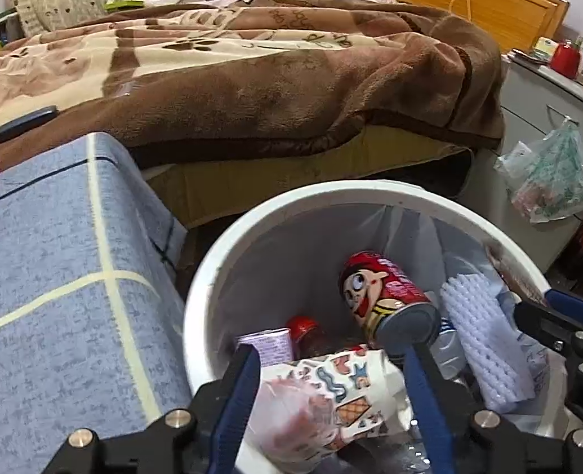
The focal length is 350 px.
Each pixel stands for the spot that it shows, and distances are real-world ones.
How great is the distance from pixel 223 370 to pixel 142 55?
0.769 metres

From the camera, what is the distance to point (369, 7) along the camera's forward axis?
37.44 inches

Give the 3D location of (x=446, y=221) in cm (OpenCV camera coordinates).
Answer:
(12.0, -1.4, 25.2)

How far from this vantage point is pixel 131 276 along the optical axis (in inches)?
7.80

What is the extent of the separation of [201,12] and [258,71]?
2.204 feet

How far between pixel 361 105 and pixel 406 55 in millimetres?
205

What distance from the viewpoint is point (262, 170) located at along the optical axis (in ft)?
1.963

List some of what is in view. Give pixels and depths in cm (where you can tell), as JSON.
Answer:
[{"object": "patterned paper cup", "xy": [335, 393], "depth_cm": 15.9}, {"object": "grey cabinet", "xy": [526, 98], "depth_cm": 68.4}, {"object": "brown blanket", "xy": [251, 61], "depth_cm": 57.1}, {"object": "white trash bin", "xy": [223, 280], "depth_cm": 19.8}, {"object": "hanging plastic bag", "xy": [550, 173], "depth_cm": 65.3}, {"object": "blue checked bench", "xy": [26, 326]}]

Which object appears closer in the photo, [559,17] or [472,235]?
[472,235]

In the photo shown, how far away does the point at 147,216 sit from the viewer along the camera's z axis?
37.6 centimetres

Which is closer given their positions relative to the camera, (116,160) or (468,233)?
(468,233)

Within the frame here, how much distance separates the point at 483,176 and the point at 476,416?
987 millimetres

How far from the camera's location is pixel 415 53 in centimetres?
65.8

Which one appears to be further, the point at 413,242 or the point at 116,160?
the point at 116,160

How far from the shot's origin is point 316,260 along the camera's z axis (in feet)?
0.874

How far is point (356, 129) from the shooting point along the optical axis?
0.614 meters

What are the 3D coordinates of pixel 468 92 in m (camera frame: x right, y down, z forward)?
(0.419, -0.363, 0.713)

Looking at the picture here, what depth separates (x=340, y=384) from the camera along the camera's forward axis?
16.2 cm
